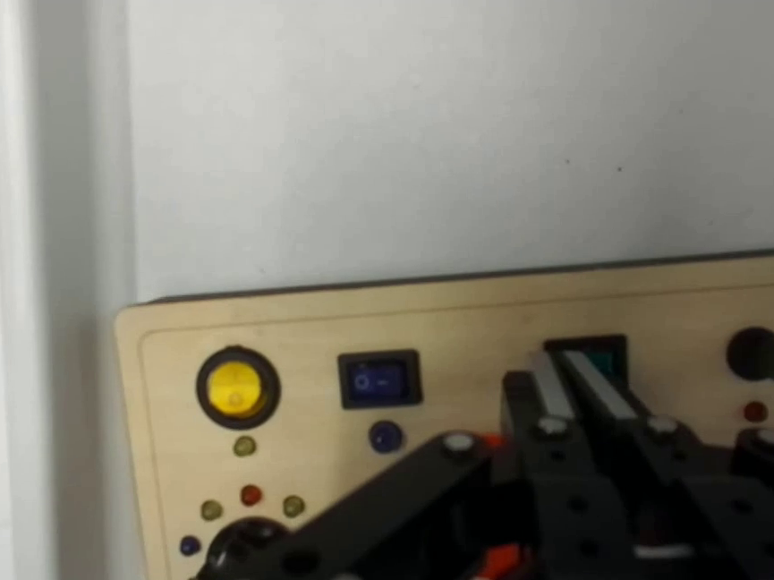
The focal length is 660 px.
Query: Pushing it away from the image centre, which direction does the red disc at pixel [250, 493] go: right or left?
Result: Left
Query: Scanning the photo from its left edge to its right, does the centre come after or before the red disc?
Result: After
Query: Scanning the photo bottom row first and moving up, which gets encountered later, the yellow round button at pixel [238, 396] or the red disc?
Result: The yellow round button
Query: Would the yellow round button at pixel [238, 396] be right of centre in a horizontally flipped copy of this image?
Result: Yes
